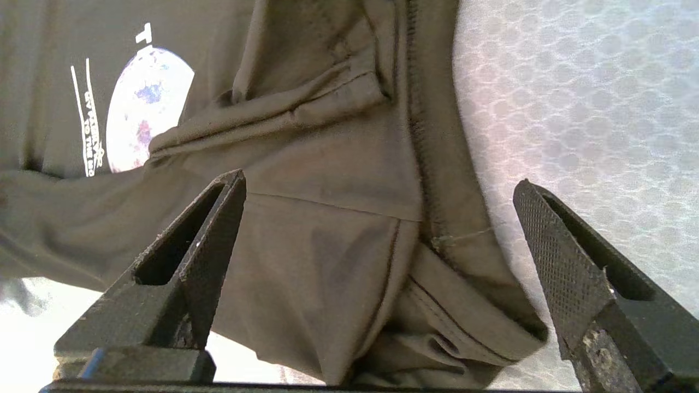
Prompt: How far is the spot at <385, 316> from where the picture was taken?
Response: 6.9 in

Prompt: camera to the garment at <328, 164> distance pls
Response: 7.2 in

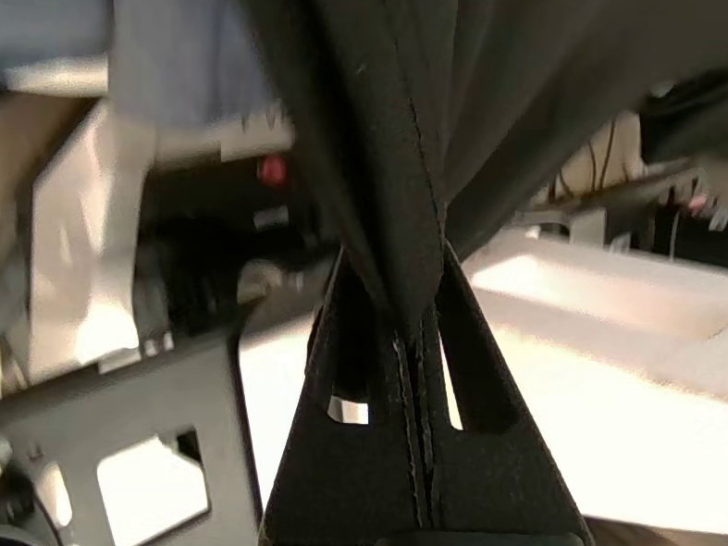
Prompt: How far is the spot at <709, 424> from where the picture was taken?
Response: 9.5 in

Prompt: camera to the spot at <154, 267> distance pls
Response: 22.4 in

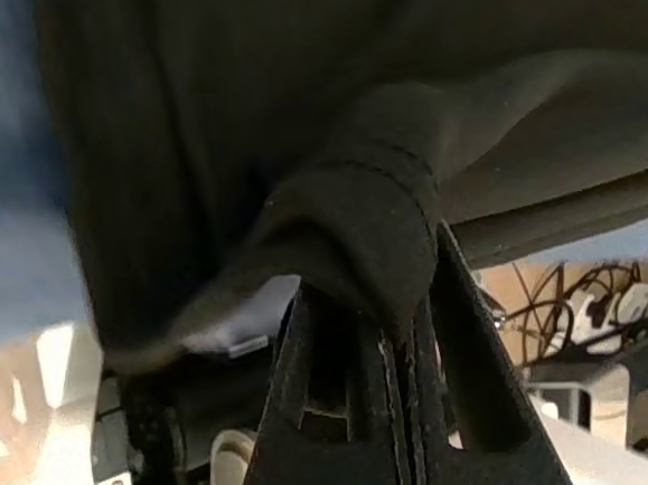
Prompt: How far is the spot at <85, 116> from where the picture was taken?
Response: 6.5 in

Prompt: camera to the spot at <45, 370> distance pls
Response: 20.7 in

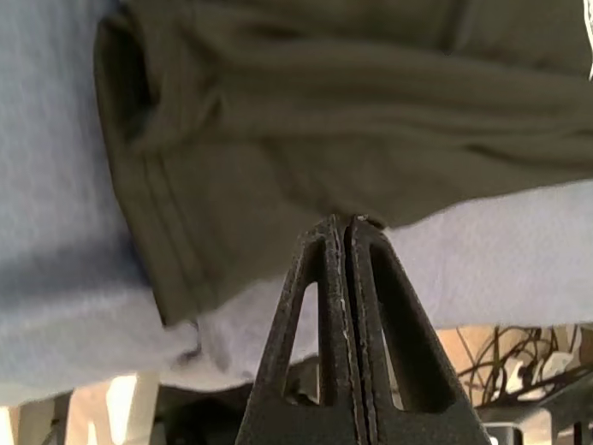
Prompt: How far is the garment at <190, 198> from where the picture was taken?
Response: 7.3 in

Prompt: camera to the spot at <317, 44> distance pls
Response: 7.9 in

